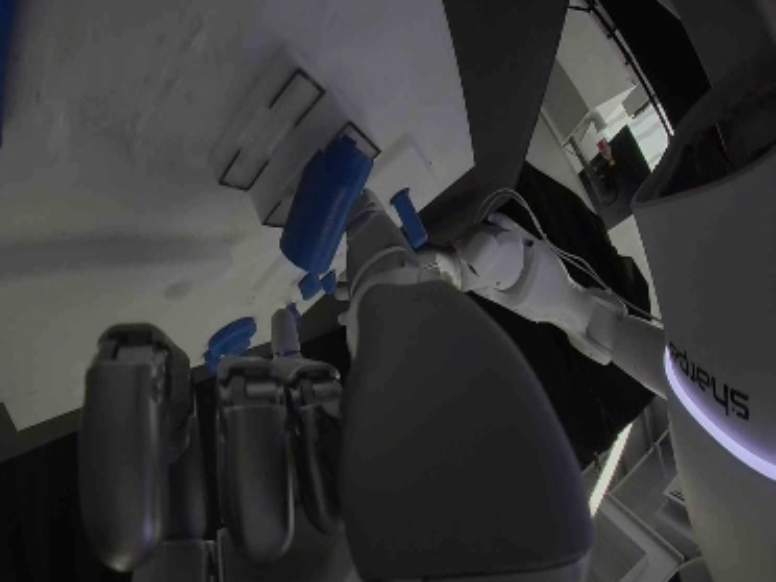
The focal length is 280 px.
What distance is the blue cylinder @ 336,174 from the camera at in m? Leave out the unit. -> 0.127
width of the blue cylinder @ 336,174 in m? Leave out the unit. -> 0.027
